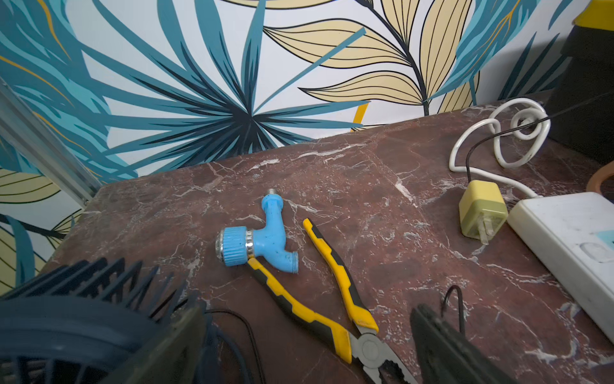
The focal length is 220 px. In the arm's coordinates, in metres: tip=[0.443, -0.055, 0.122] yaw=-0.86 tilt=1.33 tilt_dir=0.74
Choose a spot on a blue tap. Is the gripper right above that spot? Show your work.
Blue tap: pixel (263, 239)
Spot straight below the gripper: (318, 374)
Offset right in the picture ≈ -0.051 m
Offset up in the picture ≈ 0.100 m
Picture right, in the arm's axes = (cos(yaw), sin(yaw)) = (cos(-0.86), sin(-0.86)) = (0.652, -0.758)
Picture up, in the arm's axes = (-sin(yaw), cos(yaw)) = (0.758, 0.652)
Move = offset right × picture right + offset up × picture up = -0.051 × (0.652, -0.758) + 0.100 × (0.758, 0.652) = (0.043, 0.104) m
Goal = tip + move = (0.443, -0.055) + (0.043, 0.104) = (0.486, 0.049) m
Distance to move = √(0.043² + 0.104²) = 0.113 m
Lined up (within 0.02 m)? 0.113 ≥ 0.02, so no
